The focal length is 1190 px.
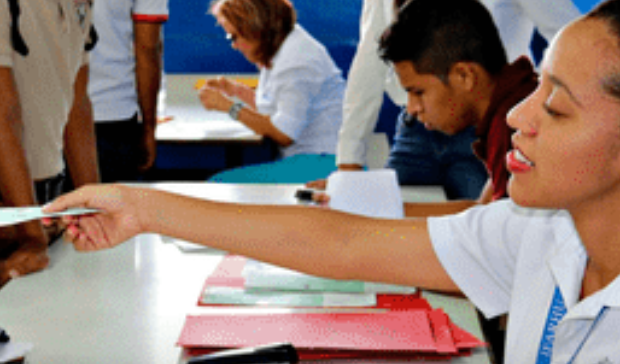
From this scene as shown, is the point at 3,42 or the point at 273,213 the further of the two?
the point at 3,42

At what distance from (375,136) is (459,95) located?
2.55m

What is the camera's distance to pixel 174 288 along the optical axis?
2.08 m

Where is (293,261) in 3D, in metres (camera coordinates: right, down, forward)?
(-0.03, 0.11, 1.72)

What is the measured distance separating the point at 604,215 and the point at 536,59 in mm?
5015

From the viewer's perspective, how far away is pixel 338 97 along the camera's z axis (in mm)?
4638

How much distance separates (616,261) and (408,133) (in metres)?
1.71

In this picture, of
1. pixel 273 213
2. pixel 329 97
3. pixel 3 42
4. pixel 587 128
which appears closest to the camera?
pixel 587 128

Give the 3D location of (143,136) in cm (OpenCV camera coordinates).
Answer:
(-54, -15, 385)

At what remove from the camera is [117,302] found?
1975mm

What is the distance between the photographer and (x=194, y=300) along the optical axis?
6.59 ft

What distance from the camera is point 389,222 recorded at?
175cm

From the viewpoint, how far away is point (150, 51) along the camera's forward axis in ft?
12.8

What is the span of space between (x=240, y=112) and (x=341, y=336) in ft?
10.2

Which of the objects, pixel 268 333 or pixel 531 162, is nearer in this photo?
pixel 531 162

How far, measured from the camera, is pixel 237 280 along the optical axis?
6.82ft

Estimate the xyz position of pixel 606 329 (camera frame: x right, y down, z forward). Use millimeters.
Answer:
(310, 155, 1319)

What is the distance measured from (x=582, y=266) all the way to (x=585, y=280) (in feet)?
0.06

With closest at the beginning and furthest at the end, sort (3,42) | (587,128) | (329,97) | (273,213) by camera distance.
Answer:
1. (587,128)
2. (273,213)
3. (3,42)
4. (329,97)

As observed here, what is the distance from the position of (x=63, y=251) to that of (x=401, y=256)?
89 cm

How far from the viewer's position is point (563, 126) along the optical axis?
132cm

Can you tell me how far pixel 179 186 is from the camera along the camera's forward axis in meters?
3.15

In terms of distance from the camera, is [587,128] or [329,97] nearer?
[587,128]
